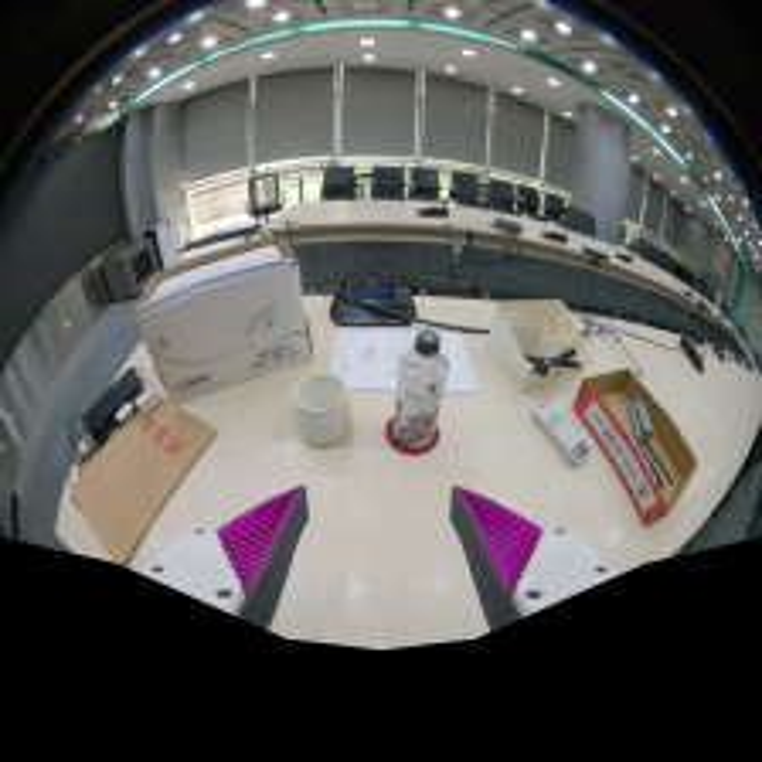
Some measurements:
Q: I'm about to grab the small white cup. How wide is it (mm)?
A: 75
Q: Along whichever side is longest, how long is the small white cup (mm)?
A: 109
Q: From where this photo was taken, how far away is the black cap (mm)?
A: 352
